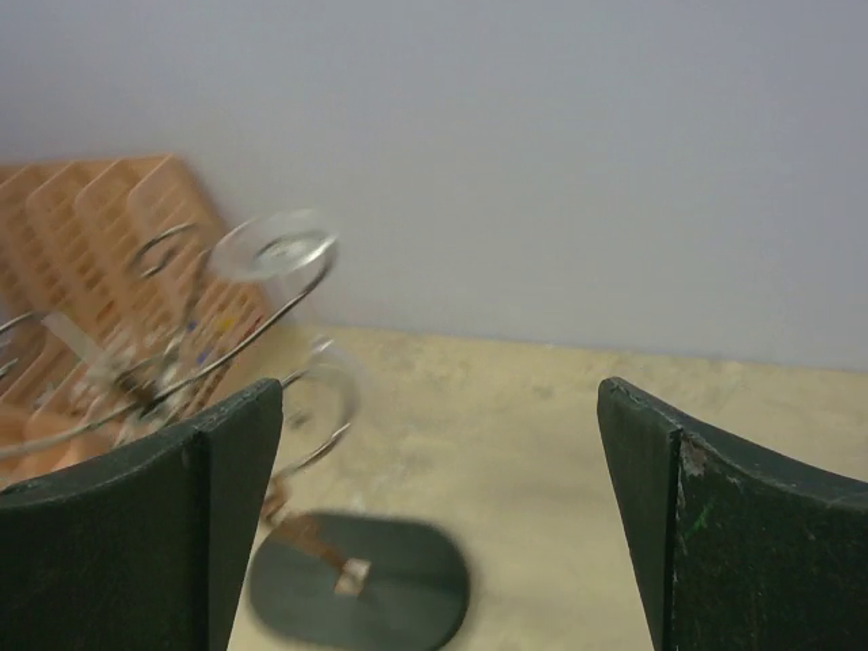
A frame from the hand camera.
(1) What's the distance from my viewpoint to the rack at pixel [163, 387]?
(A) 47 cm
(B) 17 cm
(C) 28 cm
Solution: C
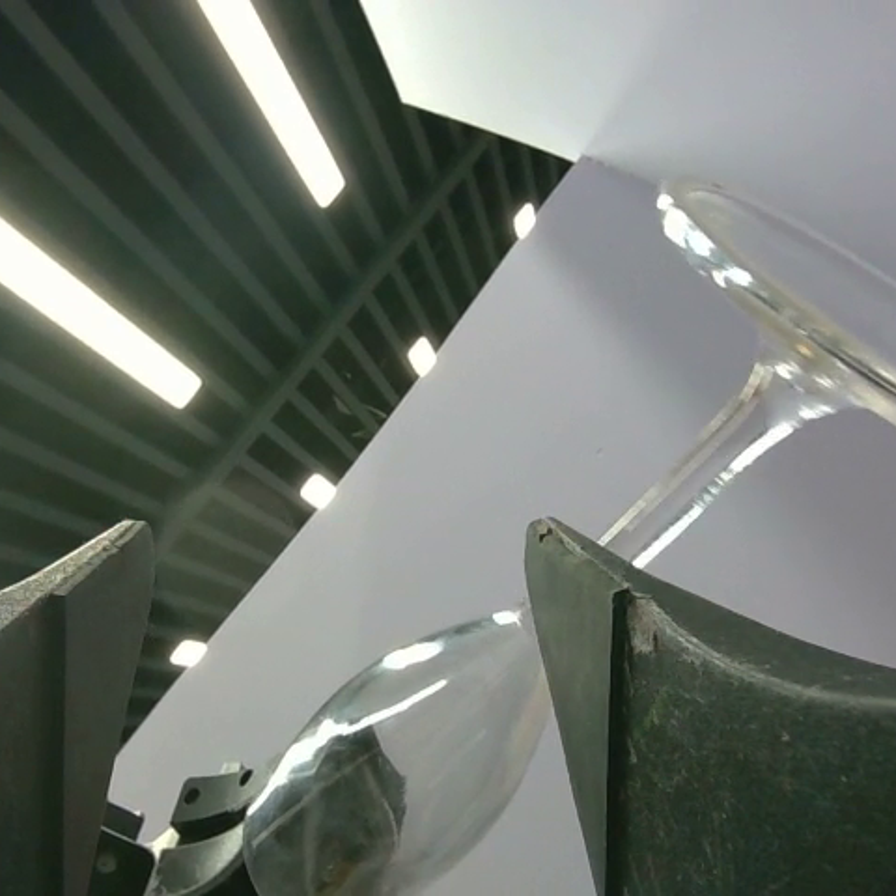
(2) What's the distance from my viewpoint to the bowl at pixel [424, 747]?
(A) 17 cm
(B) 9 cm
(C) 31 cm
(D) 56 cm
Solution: A
